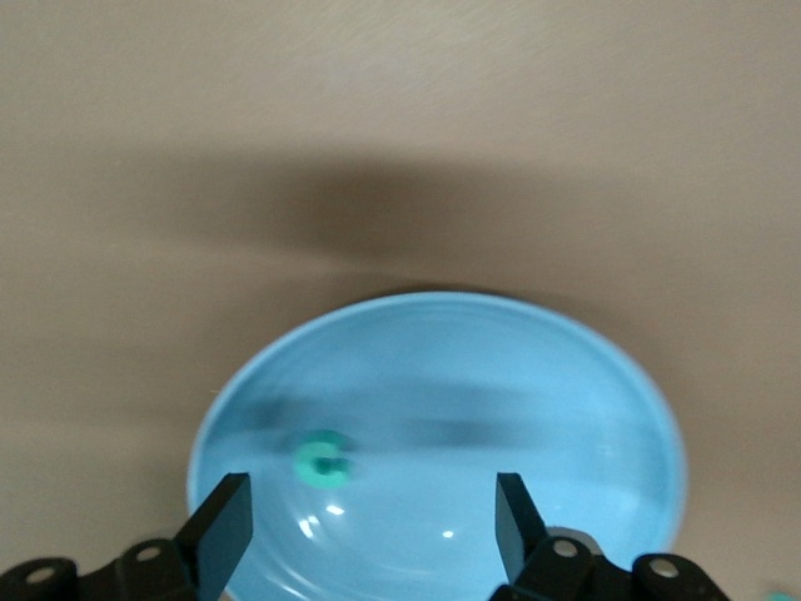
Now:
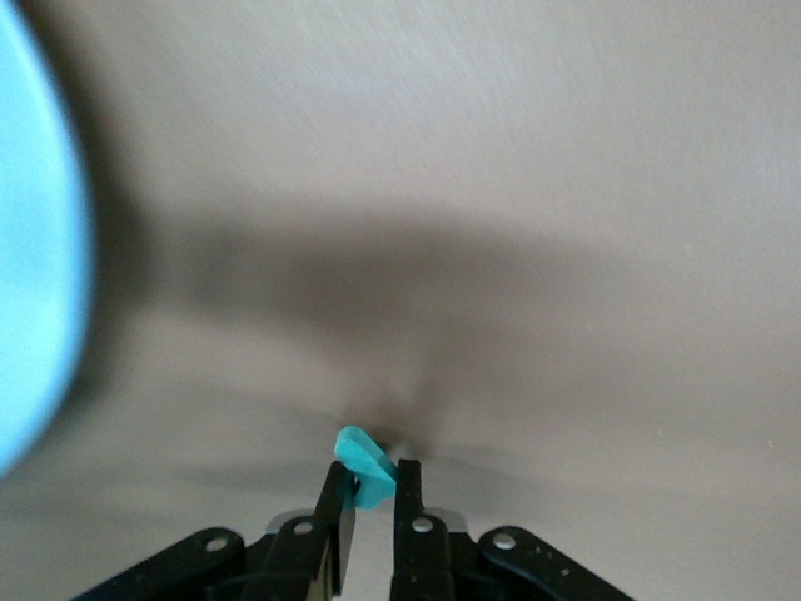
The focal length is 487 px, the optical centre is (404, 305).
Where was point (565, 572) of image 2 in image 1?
on the gripper
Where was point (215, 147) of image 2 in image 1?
[705, 420]
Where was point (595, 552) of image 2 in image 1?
out of view
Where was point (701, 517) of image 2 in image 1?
out of view
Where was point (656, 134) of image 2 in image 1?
out of view
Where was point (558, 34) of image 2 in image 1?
out of view
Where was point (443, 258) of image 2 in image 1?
out of view
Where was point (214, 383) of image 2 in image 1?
[676, 544]
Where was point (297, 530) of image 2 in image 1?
on the gripper
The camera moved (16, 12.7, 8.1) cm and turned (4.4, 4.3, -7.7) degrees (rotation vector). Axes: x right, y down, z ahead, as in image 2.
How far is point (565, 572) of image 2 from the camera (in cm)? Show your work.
Match in image 1: it moves with the camera, so can't triangulate
Estimated depth ~ 9.8 cm
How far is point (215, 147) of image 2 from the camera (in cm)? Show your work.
Match in image 1: (705, 420)
Lens distortion: small
Without the rotation = (705, 420) rotated by (-4.4, -4.3, 7.7) degrees = (643, 491)
Shift in x = 643 - 215 = 428 px
Pixels from centre = 643 - 404 = 239 px
Depth = (focal length * move right - pixels from centre * move ahead) / shift = (487 * 16 - 239 * 8.1) / 428 = (7792 - 1935.9) / 428 = 5856.1 / 428 = 13.7 cm
